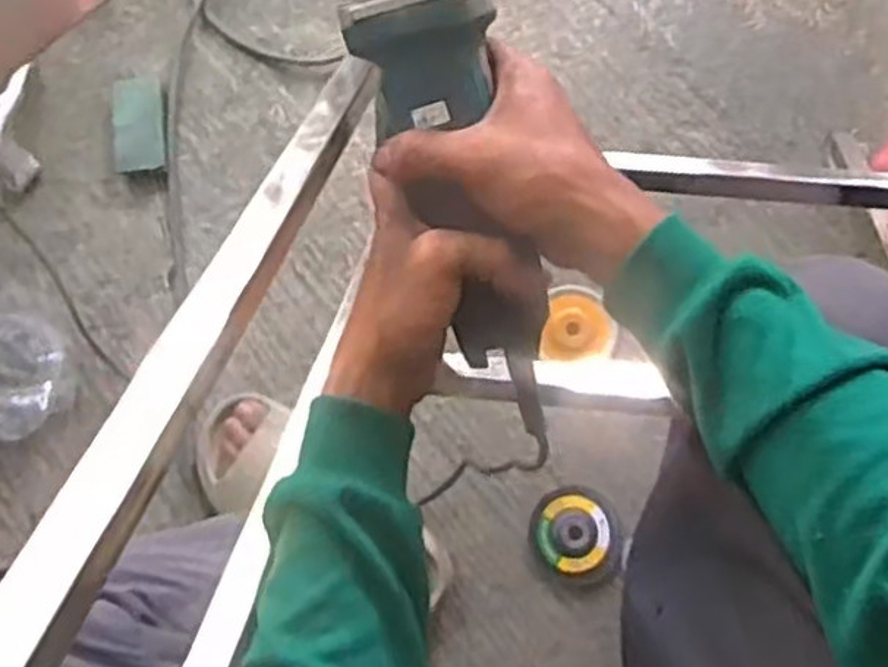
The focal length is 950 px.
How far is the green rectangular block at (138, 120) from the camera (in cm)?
110.6
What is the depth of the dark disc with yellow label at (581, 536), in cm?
98.2
